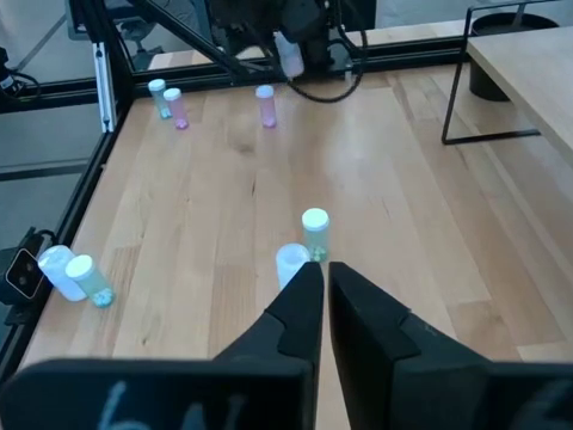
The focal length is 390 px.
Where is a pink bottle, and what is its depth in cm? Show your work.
Position in the image: (172, 94)
Opposite edges: (170, 88), (180, 127)
Apparent size = sqrt((180 - 170)**2 + (127 - 88)**2) = 40 px
True size ~ 6.6 cm
Depth = focal length * true size / apparent size = 390 * 6.6 / 40 = 64.3 cm
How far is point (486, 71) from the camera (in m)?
0.414
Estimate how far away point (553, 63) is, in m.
0.395
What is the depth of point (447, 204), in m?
0.474
